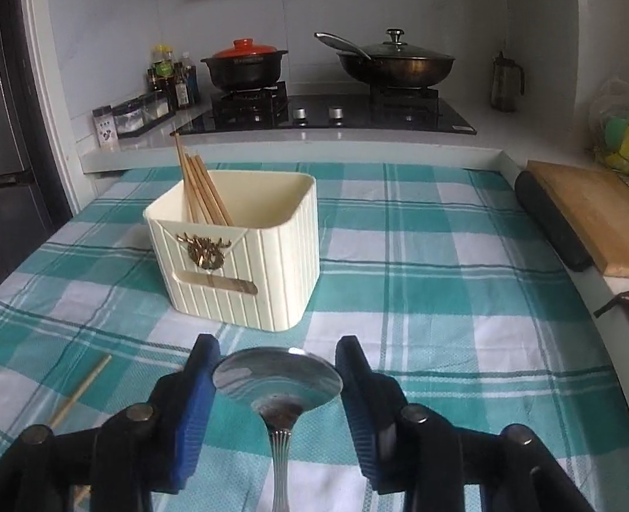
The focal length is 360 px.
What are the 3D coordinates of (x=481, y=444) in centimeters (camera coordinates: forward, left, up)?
(7.0, -4.0, -4.3)

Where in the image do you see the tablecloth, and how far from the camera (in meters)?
[429,264], 0.457 meters

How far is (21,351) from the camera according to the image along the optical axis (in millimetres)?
332

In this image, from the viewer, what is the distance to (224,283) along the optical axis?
35.4 cm

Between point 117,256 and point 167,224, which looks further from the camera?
point 117,256

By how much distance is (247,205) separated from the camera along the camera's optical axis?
0.436m

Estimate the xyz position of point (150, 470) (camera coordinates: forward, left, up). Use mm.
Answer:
(61, 33, -46)

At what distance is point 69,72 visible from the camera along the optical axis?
0.701 meters

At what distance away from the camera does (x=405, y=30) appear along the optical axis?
3.372 feet

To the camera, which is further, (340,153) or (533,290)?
(340,153)

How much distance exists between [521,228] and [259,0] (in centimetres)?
110.8

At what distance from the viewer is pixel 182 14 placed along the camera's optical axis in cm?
106.0

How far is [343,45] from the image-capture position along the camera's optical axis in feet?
2.182

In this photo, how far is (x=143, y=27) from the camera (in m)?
0.984

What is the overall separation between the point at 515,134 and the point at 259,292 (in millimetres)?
778

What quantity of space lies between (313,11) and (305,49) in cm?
14.5

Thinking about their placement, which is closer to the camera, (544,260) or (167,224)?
(167,224)

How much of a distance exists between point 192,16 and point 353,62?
2.348ft

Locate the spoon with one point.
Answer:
(279, 385)
